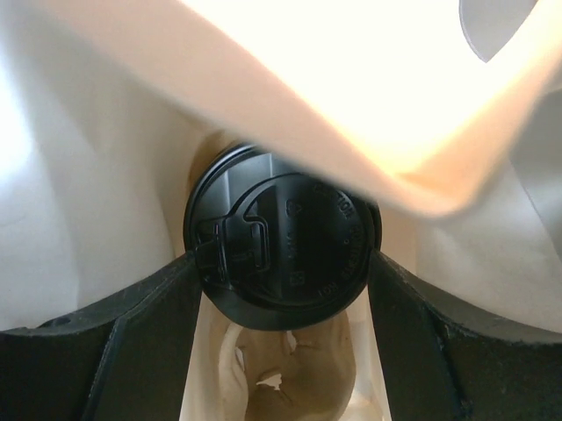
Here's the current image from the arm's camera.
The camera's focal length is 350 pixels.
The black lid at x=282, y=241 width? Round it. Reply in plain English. To grasp the black lid at x=282, y=241, the gripper must open about 0.08 m.
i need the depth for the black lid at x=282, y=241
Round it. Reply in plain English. Seen from the camera, the black lid at x=282, y=241 lies at a depth of 0.14 m.
